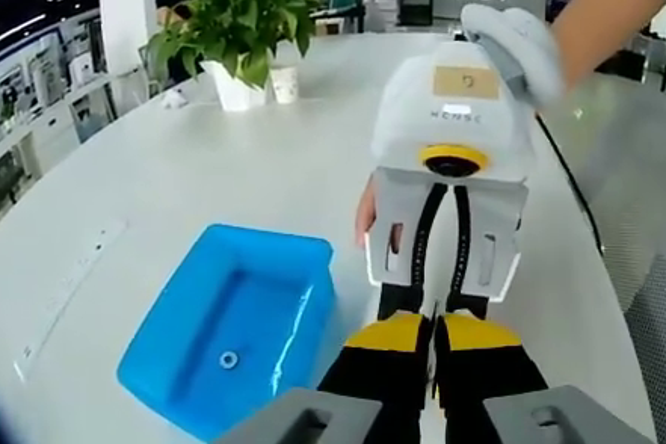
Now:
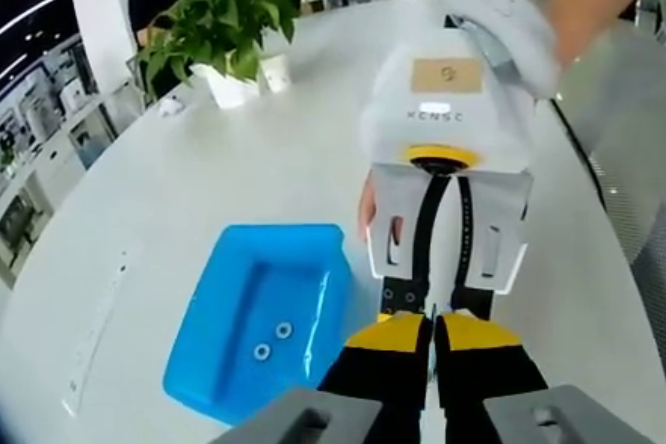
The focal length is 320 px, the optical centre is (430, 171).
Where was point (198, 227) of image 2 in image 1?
[182, 221]
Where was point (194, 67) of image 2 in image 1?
[204, 63]
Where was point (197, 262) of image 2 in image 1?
[175, 255]
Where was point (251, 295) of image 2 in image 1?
[226, 299]
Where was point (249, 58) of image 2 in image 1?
[261, 64]
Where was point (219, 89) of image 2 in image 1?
[226, 91]
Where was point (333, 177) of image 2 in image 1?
[327, 194]
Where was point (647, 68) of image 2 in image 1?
[654, 120]
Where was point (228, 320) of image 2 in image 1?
[198, 320]
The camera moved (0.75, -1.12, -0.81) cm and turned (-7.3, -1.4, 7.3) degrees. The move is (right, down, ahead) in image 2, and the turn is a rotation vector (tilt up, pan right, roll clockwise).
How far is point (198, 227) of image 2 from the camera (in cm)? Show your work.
Same point in image 1: (182, 221)
Lens distortion: too large to triangulate
Estimated depth ~ 32.0 cm
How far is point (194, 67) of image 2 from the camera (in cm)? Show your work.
Same point in image 1: (204, 63)
Lens distortion: too large to triangulate
Estimated depth ~ 51.8 cm
